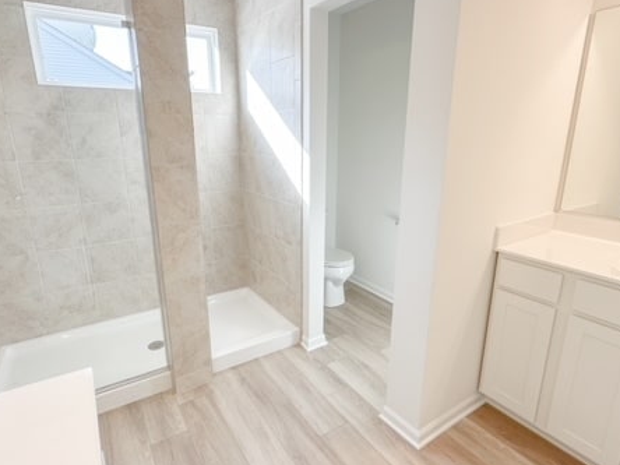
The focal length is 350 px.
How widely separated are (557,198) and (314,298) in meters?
1.56

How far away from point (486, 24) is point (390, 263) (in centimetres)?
209

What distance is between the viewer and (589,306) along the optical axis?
1.49 meters

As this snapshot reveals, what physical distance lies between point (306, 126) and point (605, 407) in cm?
195

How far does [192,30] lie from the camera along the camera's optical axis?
2.56m

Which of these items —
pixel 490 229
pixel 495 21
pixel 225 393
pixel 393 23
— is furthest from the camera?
pixel 393 23

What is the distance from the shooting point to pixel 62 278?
7.76 feet

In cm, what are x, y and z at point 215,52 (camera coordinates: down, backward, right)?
(-142, -266, -75)

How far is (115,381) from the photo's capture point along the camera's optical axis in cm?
196

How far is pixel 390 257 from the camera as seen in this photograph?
3131mm

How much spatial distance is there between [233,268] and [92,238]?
1149 mm

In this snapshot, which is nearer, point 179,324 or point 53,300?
point 179,324

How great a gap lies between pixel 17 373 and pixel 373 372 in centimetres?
226

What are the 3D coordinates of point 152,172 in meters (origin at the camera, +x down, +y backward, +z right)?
(-0.30, -1.69, -0.79)

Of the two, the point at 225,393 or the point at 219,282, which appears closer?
the point at 225,393

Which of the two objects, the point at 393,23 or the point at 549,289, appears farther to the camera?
the point at 393,23

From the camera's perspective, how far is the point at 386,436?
5.82 ft

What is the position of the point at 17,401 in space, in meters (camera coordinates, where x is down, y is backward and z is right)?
(0.42, -0.84, -0.73)

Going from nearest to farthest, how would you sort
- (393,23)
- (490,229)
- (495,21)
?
(495,21) → (490,229) → (393,23)

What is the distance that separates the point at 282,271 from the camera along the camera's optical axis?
2.64 metres

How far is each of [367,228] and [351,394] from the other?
1.62m

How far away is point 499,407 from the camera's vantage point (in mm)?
1922

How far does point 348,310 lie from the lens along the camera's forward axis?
9.87ft
